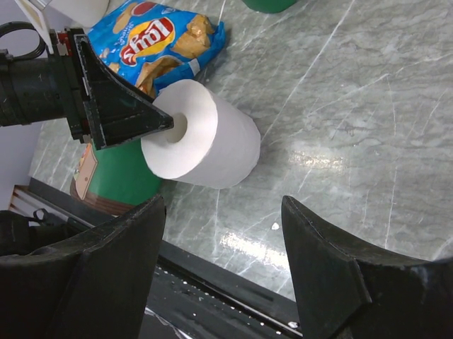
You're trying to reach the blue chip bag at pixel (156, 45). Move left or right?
left
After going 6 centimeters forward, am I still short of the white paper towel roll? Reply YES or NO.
YES
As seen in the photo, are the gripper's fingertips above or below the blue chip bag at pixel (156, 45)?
below
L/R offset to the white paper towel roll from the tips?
left by 1.8 centimeters
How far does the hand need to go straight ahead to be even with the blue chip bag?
approximately 33.5 centimeters
